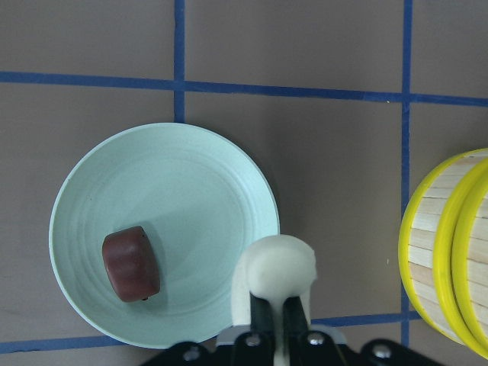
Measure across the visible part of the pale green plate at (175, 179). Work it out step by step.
Physical span ≈ 19.7 cm
Opposite edges: (105, 332), (211, 132)
Span in the image = √((211 - 105)² + (332 - 132)²) = 226 px
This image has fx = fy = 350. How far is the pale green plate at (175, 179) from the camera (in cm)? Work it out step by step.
Depth = focal length · physical span / span in the image = 350 · 19.7 / 226 = 30.5 cm
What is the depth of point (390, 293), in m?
0.381
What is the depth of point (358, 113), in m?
0.377
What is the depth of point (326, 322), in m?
0.367
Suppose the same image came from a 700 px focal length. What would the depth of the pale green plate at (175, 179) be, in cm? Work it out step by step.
Depth = focal length · physical span / span in the image = 700 · 19.7 / 226 = 61.0 cm
